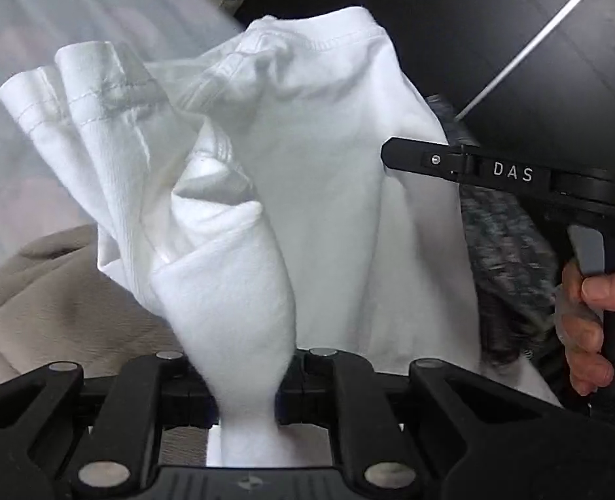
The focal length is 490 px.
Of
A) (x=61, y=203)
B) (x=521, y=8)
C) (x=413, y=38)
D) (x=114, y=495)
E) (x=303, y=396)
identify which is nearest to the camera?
(x=114, y=495)

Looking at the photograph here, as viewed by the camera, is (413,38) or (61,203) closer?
(61,203)

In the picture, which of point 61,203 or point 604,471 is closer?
point 604,471

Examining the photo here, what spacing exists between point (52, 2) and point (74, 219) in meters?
0.259

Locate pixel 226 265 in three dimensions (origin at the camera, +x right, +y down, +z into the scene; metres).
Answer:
(-0.018, 0.003, 0.109)

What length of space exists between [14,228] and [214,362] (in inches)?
8.71

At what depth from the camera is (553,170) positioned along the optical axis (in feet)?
0.700

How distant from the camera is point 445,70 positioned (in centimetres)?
138.2

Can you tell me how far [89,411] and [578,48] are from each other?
4.882 ft

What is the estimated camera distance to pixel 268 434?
10.8cm

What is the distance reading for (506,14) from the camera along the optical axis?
4.024ft

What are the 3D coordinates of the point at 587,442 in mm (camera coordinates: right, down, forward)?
(46, 31, 65)

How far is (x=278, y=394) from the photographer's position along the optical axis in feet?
0.345

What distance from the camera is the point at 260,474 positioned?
2.51 inches

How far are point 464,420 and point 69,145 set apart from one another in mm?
104

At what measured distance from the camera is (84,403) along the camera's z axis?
0.286 feet

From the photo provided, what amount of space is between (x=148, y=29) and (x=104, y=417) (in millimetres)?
482

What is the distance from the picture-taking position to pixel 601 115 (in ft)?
3.954

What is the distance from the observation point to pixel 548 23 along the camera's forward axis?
3.871ft

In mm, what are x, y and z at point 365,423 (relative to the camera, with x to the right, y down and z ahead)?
(10, 29, 78)

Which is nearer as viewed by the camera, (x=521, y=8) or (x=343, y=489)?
(x=343, y=489)

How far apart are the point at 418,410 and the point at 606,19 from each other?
146.7cm

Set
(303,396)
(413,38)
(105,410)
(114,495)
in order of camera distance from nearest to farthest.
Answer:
(114,495) → (105,410) → (303,396) → (413,38)
